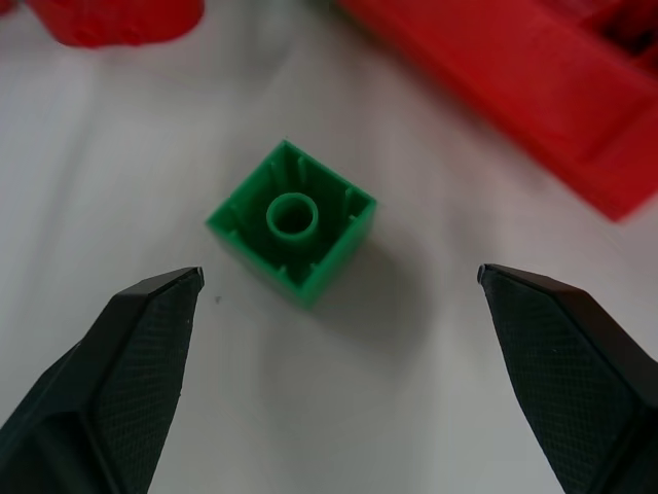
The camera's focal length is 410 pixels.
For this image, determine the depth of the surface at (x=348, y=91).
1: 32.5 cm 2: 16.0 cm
2: 16.0 cm
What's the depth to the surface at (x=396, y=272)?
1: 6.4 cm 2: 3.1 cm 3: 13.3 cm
3: 13.3 cm
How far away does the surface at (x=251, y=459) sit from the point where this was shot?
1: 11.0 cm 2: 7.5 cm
1: 11.0 cm
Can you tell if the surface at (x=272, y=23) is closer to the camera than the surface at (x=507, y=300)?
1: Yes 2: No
2: No
